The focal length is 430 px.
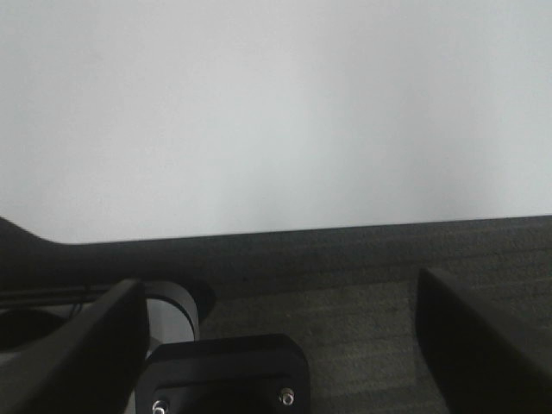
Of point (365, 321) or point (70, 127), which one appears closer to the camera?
point (70, 127)

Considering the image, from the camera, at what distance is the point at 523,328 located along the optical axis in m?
0.085

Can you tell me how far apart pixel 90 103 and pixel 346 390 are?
1.148 m

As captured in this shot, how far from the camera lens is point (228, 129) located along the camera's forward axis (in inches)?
10.69

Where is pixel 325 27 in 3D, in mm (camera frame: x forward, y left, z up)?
(275, -31, 105)

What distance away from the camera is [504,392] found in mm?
80

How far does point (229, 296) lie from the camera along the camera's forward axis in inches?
44.58

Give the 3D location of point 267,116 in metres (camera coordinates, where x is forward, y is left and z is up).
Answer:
(0.274, 0.005, 0.048)

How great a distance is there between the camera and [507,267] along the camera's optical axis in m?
1.236

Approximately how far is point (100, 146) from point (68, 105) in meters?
0.030

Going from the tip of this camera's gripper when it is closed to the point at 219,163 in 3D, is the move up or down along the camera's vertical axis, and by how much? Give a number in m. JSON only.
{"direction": "up", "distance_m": 0.049}

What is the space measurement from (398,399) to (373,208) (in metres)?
1.129

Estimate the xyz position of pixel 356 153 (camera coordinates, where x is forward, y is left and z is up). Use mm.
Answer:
(280, -52, 25)

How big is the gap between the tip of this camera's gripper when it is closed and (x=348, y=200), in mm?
171

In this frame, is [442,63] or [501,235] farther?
[501,235]

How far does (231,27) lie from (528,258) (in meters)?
1.258

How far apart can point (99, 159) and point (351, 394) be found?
114.1 centimetres

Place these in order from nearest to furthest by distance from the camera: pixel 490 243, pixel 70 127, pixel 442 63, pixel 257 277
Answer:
pixel 70 127 → pixel 442 63 → pixel 257 277 → pixel 490 243

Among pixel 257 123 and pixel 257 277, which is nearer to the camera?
pixel 257 123

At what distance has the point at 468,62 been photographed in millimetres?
285

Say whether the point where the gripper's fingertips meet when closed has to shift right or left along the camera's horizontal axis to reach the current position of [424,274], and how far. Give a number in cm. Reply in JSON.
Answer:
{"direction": "right", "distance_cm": 3.9}

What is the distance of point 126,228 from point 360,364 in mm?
1084

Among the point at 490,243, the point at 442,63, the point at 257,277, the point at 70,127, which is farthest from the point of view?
the point at 490,243

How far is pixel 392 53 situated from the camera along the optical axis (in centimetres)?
28.0

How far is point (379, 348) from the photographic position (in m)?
1.204

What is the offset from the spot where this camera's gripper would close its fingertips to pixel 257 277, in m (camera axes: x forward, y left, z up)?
(1.016, 0.050, -0.193)

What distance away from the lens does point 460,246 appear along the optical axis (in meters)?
1.217
